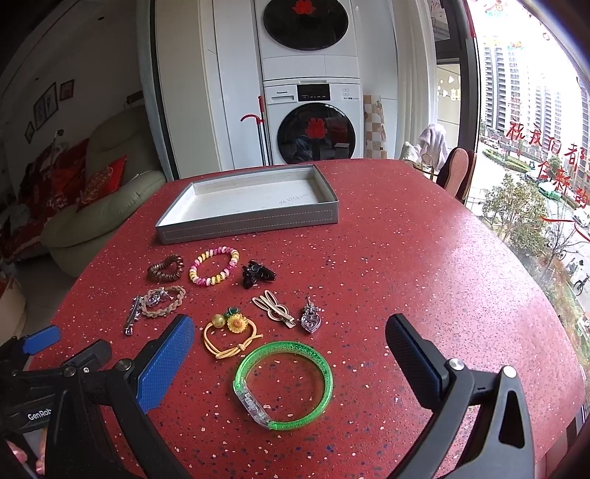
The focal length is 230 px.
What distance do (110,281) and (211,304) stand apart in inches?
8.24

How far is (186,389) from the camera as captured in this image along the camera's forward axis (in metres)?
0.155

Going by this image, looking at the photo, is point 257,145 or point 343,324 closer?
point 343,324

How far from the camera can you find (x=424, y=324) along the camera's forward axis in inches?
7.25

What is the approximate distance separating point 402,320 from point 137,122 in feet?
6.174

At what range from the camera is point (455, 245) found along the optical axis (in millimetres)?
268

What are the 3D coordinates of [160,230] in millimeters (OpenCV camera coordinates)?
(-207, -34, 323)

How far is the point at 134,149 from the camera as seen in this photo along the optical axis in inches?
47.71

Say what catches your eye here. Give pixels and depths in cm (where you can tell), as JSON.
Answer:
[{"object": "window", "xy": [534, 147]}, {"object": "table", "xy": [423, 258], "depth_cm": 25.8}]

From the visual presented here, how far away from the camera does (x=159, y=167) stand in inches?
47.47

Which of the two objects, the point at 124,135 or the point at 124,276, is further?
the point at 124,135

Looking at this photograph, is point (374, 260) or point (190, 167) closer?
point (374, 260)

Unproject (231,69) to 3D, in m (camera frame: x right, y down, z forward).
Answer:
(-0.350, -1.115, 1.025)

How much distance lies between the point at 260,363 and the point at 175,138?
1245 mm

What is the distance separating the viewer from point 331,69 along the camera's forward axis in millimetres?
1005

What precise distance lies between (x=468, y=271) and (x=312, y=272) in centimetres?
20.8

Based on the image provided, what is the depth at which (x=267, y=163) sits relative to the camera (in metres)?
1.219

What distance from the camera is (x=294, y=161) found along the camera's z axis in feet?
4.539
